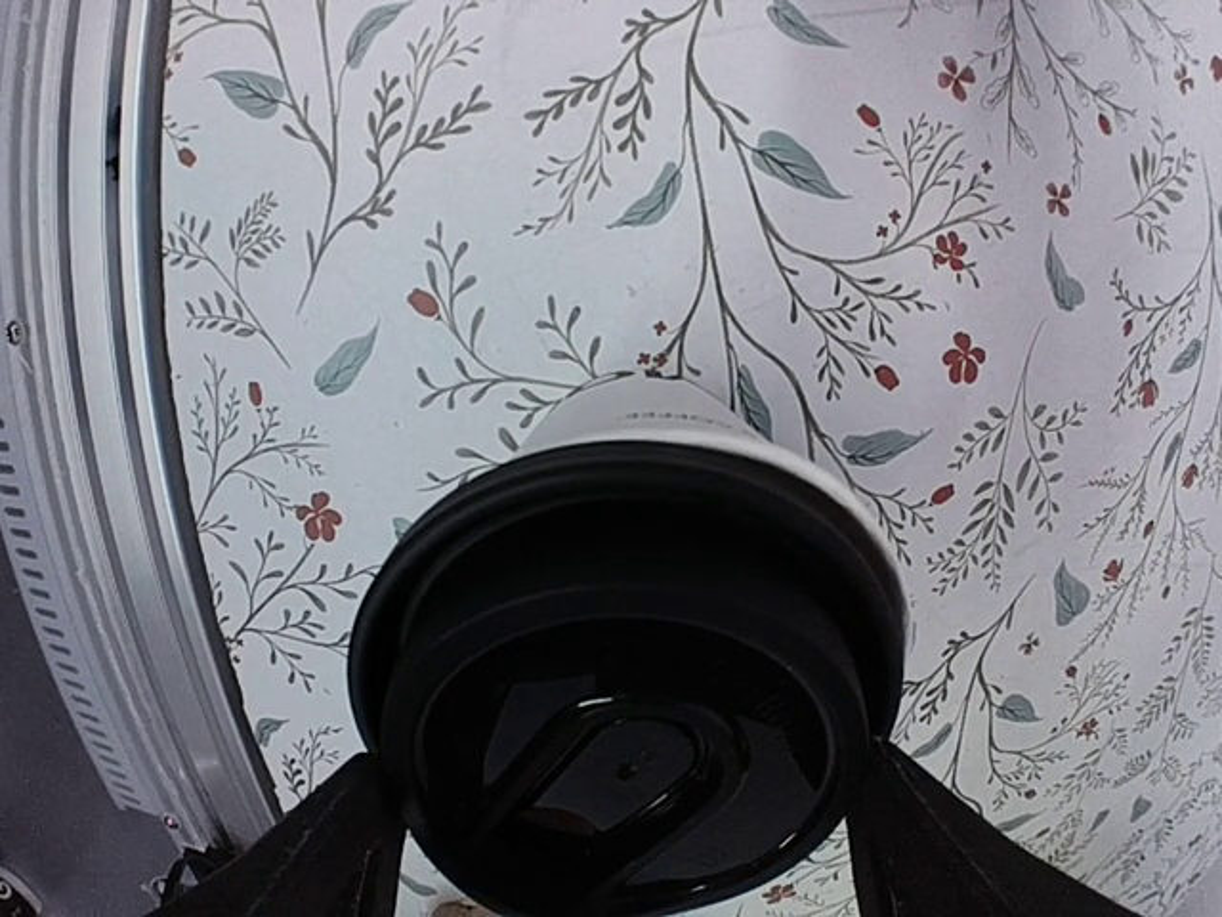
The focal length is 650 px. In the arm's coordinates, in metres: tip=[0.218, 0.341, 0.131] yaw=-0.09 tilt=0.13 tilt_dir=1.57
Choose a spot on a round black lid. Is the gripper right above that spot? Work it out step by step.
Round black lid: pixel (625, 669)
Where the gripper would land: (623, 786)
Error right in the picture ≈ 0.001 m
Error up in the picture ≈ 0.028 m
Picture right, in the arm's axes = (cos(yaw), sin(yaw)) = (cos(-0.09), sin(-0.09)) = (0.996, -0.090)
Picture up, in the arm's axes = (-sin(yaw), cos(yaw)) = (0.090, 0.996)
Move = error right · picture right + error up · picture up = 0.001 · (0.996, -0.090) + 0.028 · (0.090, 0.996) = (0.004, 0.028) m
Target = tip + move = (0.218, 0.341) + (0.004, 0.028) = (0.222, 0.369) m
Distance to move = √(0.004² + 0.028²) = 0.028 m
Lined up (within 0.02 m)? 0.028 ≥ 0.02, so no
